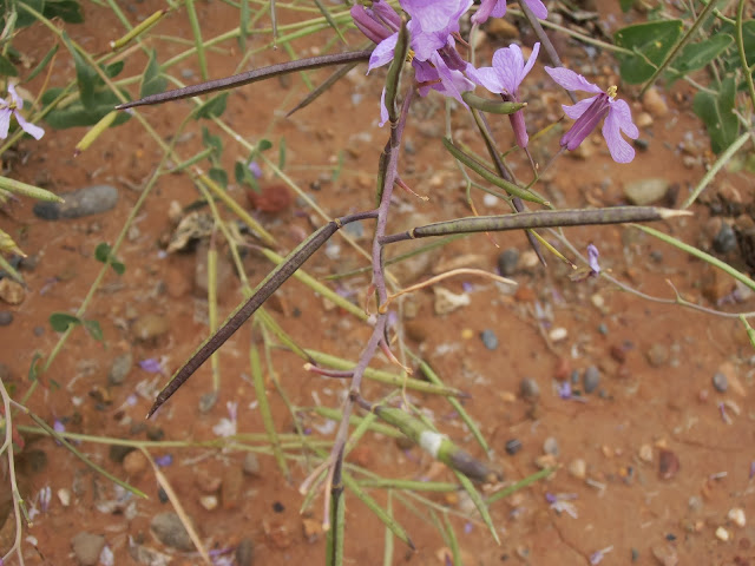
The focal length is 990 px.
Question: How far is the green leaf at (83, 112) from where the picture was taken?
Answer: That's 26.0 centimeters.

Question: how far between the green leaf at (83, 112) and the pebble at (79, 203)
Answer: 5.7 centimeters or so.

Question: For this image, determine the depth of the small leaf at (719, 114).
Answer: The camera is 28.5 centimeters from the small leaf at (719, 114).

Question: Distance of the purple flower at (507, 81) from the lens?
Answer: Approximately 18.6 centimeters.

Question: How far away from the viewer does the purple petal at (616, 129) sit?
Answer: 19.5 centimeters from the camera.

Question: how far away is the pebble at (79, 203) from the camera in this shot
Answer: 31.1 centimeters.

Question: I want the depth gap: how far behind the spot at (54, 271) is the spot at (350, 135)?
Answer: 4.8 centimeters, approximately.

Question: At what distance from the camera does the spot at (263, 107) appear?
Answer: Estimated at 34.5 centimeters.

